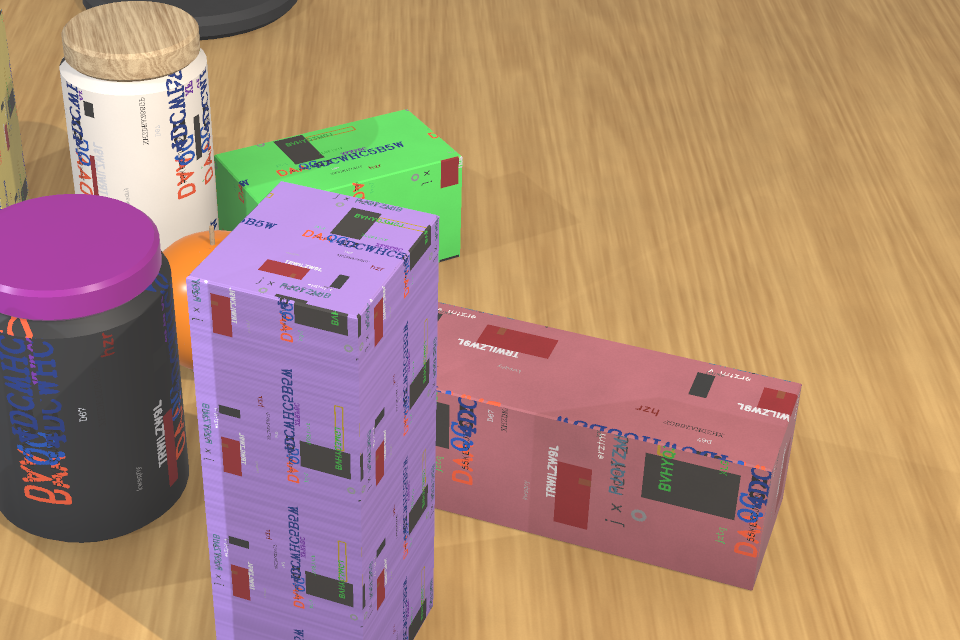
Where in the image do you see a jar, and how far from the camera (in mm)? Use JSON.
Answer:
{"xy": [141, 113], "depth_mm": 838}

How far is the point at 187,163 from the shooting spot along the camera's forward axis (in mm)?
867

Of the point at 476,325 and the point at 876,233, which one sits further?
the point at 876,233

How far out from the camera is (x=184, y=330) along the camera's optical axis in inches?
32.56

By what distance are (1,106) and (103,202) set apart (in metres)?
0.21

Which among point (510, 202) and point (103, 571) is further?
point (510, 202)

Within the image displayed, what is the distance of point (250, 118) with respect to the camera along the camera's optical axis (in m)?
1.10

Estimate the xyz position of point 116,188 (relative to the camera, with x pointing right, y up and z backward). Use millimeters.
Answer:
(-187, 68, -862)

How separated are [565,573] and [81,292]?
0.24 metres

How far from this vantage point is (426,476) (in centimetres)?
67.7

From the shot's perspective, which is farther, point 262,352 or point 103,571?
point 103,571

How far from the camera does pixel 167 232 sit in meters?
0.88

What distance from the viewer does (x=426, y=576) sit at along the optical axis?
71.0 cm

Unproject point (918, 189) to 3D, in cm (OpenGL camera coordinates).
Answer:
(27.4, 8.1, -104.7)

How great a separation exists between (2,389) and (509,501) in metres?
0.23

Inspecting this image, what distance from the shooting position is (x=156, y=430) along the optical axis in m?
0.74

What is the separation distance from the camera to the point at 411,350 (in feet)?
2.04

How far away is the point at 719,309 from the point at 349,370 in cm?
39.7
